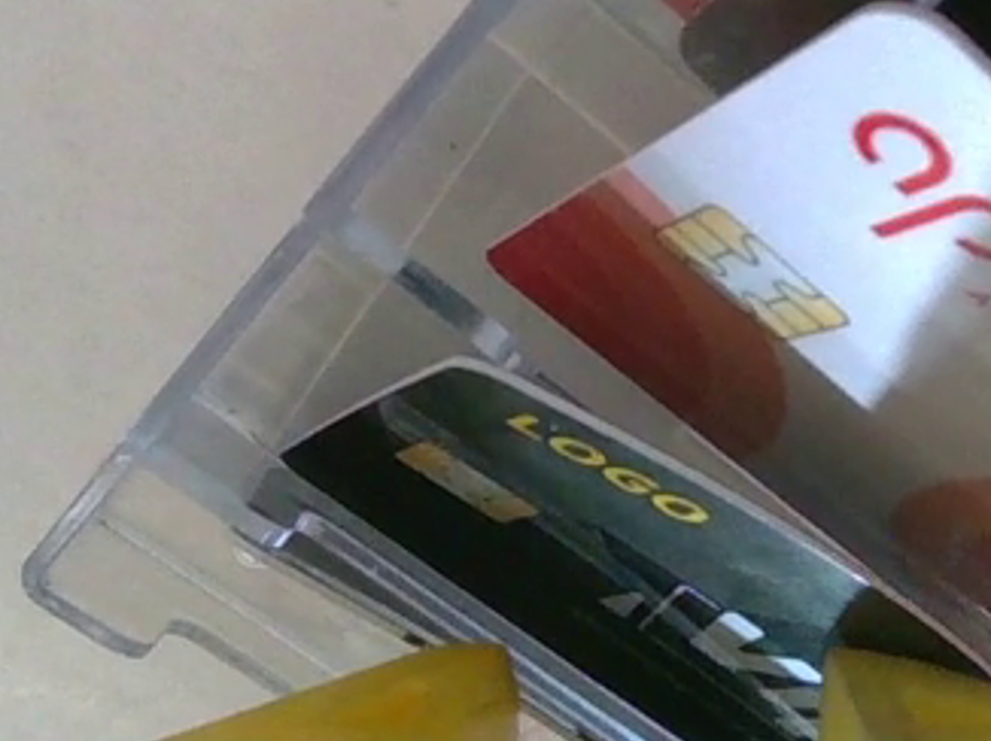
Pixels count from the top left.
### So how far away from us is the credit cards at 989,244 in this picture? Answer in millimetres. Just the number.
57

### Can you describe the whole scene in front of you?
You are looking closely at a clear plastic holder on a plain beige surface, with chip cards standing in it. One card is dark with yellow lettering, and another is white and red. Your yellow gripper fingers show at the bottom edge, on either side of the dark card.

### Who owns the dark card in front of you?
I can't tell from this photo who owns it.

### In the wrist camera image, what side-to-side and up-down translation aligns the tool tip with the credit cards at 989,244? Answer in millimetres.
right by 15, up by 48

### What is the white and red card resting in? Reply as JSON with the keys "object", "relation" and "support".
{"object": "white and red card", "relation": "in", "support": "clear plastic holder"}

